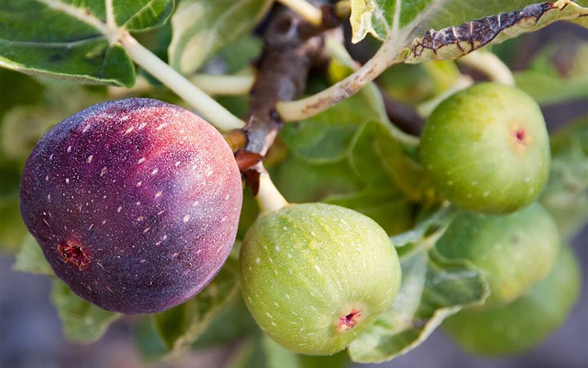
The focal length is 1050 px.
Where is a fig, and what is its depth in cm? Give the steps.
Location: (133, 203)
Endpoints: (26, 163), (234, 240)
Span in pixels = sqrt((234 - 26)**2 + (240 - 163)**2) = 222 px
True span ~ 4.9 cm
Distance from the camera = focal length * true span / span in pixels = 1050 * 4.9 / 222 = 23.2 cm
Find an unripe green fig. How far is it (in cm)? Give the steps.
Location: (317, 276)
Endpoints: (242, 276), (399, 275)
Span in pixels = sqrt((399 - 242)**2 + (276 - 275)**2) = 157 px
True span ~ 3.7 cm
Distance from the camera = focal length * true span / span in pixels = 1050 * 3.7 / 157 = 24.7 cm
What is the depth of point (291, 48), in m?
0.33
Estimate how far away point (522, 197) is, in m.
0.28
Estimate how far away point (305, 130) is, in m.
0.33
